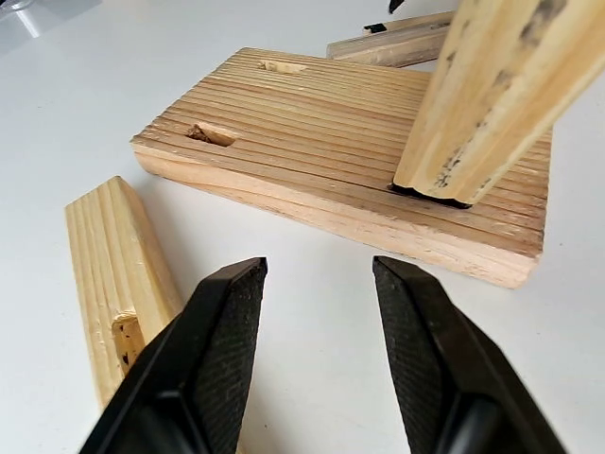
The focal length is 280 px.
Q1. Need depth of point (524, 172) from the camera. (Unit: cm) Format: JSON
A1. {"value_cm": 14.8}

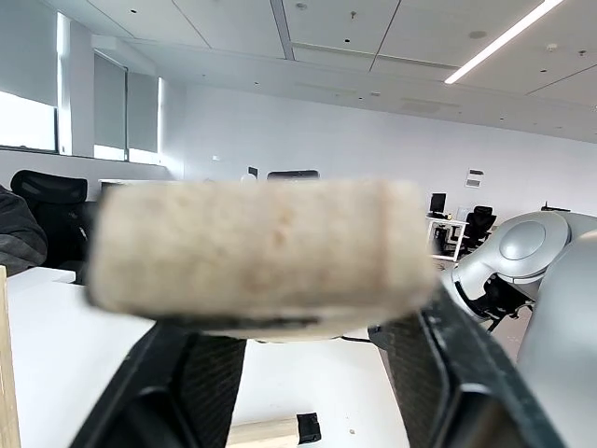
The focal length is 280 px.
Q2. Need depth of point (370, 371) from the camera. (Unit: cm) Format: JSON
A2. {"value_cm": 51.7}

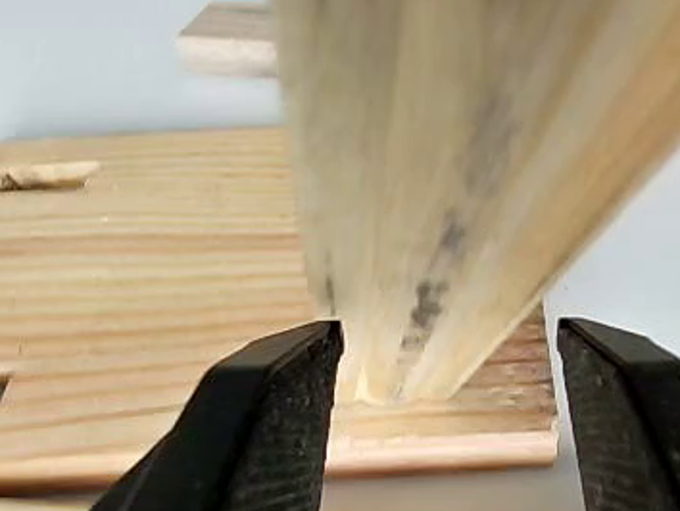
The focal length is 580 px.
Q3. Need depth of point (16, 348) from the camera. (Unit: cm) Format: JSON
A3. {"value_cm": 20.2}

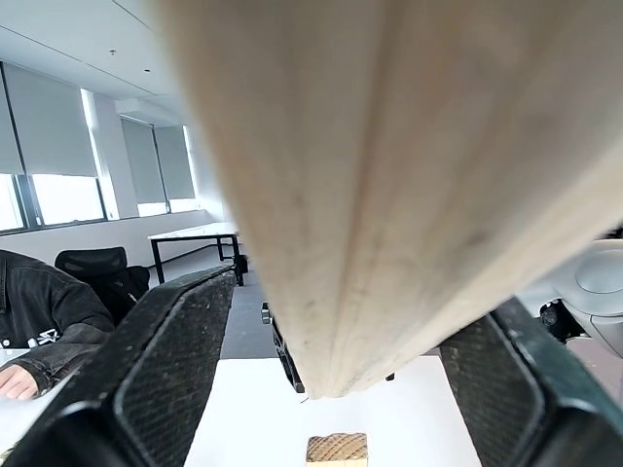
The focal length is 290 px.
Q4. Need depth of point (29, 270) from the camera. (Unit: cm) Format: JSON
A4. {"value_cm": 83.6}

